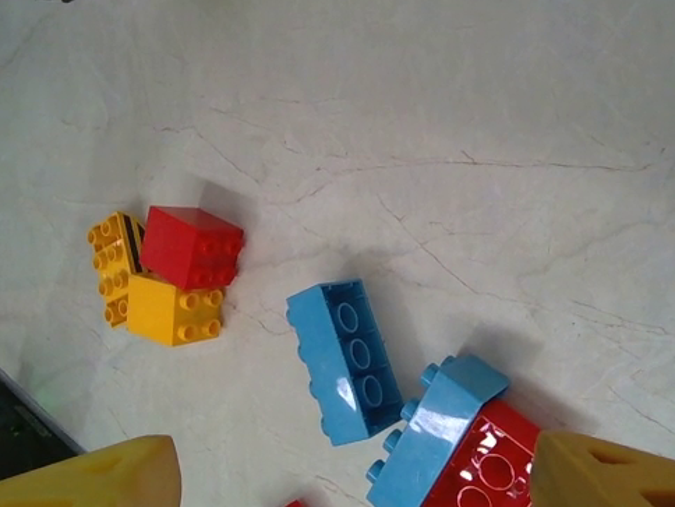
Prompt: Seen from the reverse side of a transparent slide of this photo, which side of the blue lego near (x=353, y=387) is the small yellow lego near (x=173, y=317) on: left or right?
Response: right

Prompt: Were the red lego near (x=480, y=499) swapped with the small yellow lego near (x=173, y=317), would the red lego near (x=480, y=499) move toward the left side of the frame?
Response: yes

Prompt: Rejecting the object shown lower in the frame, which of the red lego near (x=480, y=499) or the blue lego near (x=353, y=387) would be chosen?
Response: the blue lego

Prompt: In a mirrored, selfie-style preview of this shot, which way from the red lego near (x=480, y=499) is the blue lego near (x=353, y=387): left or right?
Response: right

